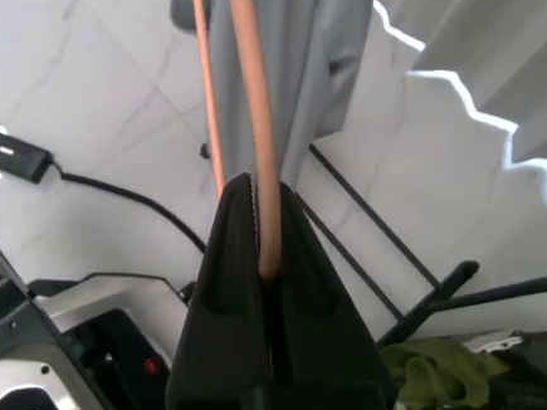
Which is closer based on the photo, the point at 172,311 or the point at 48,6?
the point at 172,311

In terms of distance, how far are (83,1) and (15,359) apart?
1.437 metres

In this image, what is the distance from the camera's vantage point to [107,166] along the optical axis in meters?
1.170

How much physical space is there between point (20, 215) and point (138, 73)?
1.942 ft

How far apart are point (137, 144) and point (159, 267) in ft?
1.297

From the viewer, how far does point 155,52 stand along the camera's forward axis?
1341mm

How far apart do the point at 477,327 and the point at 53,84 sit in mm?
1458

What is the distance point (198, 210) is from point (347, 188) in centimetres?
44.9

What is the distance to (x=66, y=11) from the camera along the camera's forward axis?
1358mm

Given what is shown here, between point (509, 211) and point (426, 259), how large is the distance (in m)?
0.316

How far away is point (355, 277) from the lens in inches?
45.70

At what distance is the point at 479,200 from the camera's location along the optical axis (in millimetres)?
1299

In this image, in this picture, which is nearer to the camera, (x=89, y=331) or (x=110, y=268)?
(x=89, y=331)

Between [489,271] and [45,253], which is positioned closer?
[45,253]

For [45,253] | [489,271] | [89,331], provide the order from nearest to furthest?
[89,331], [45,253], [489,271]

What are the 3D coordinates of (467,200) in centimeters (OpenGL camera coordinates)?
(57.4, 1.4, -129.3)

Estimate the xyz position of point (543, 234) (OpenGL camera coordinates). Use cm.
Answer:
(78.6, -8.6, -129.0)

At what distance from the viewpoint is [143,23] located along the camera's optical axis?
137.9 cm

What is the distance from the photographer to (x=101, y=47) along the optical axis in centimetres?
132.4

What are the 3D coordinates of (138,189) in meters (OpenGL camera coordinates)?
(-0.397, 0.047, -1.159)

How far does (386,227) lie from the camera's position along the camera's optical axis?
47.99 inches

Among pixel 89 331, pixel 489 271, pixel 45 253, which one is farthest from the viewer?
pixel 489 271

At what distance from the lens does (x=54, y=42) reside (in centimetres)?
130.6
